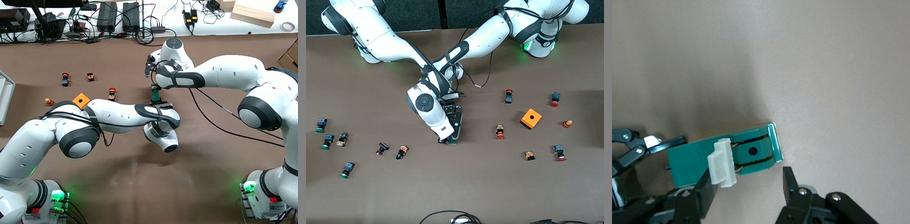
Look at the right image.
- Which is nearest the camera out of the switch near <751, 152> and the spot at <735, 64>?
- The switch near <751, 152>, I think.
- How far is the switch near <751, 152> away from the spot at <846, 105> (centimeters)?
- About 13.7 cm, straight-line.
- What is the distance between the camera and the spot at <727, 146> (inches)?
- It's 5.9 in away.
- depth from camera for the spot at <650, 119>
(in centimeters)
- It's roughly 21.7 cm from the lens.
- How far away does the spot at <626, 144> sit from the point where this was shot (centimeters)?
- 18.1 cm, roughly.
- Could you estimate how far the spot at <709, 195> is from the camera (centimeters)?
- 13.3 cm.
